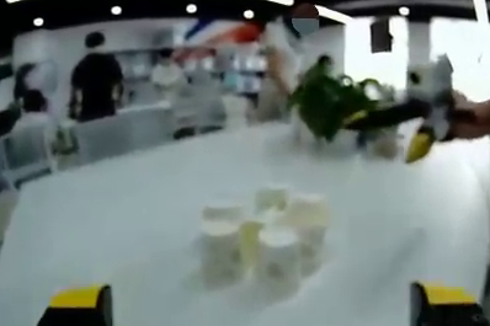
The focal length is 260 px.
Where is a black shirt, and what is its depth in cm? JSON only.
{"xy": [97, 75], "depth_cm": 196.1}
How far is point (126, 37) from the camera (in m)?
3.962
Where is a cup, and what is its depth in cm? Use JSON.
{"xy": [220, 254], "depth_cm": 33.6}
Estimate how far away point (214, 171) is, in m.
0.773
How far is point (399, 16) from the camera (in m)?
3.759
